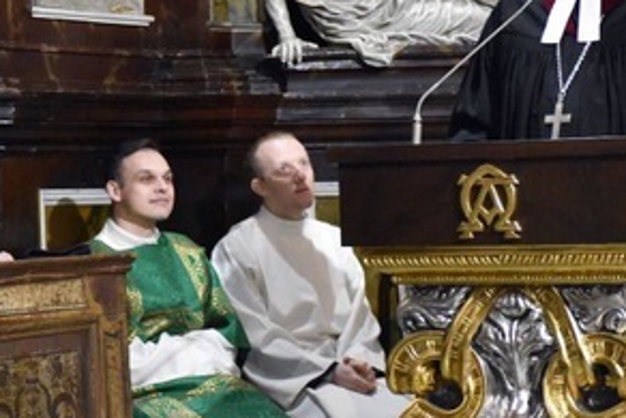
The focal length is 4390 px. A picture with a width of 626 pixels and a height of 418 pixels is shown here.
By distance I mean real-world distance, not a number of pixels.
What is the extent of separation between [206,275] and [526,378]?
4.82m

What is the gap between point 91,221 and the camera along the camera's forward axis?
1429 centimetres

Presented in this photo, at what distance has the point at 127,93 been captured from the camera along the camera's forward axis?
14.5 m

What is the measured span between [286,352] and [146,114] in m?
1.71

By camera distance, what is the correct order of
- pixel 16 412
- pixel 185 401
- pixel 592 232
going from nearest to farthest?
1. pixel 592 232
2. pixel 16 412
3. pixel 185 401

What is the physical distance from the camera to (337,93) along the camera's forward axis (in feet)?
48.7

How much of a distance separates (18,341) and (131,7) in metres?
4.77

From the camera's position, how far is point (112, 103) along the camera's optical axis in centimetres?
1439

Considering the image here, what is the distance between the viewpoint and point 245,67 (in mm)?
14884

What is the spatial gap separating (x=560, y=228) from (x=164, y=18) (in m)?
6.90

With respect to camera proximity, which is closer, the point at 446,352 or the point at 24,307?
the point at 446,352

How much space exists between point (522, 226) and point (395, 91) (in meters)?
6.70

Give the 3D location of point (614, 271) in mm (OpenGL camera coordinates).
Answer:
(555, -115, -8106)

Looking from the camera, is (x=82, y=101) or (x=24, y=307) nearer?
(x=24, y=307)

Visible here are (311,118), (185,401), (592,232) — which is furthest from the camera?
(311,118)

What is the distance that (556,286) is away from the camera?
8269mm

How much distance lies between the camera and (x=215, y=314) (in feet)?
43.1

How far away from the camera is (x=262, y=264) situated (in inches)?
530

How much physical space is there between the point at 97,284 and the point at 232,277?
9.76ft

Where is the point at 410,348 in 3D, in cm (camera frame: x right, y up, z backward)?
(19, -27, -853)

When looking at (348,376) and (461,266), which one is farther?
(348,376)

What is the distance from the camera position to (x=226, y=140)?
1470 cm

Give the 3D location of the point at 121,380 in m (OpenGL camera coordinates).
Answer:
(-0.46, -0.41, -10.59)
